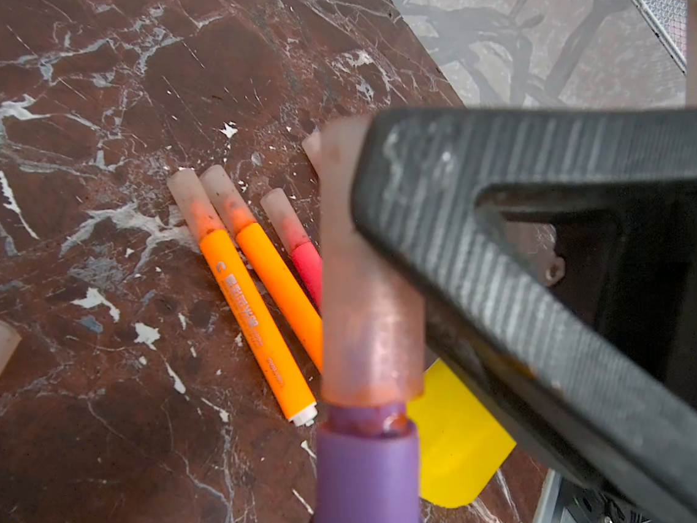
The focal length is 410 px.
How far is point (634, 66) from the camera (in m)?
0.523
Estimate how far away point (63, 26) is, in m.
0.222
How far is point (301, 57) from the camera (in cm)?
35.8
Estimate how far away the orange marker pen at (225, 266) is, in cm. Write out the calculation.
Actual span ≈ 13.5 cm
Opposite edges: (177, 172), (308, 424)
Span in pixels = √((308 − 177)² + (424 − 172)²) = 284 px
Depth = focal length × actual span ÷ span in pixels = 410 × 13.5 ÷ 284 = 19.5 cm
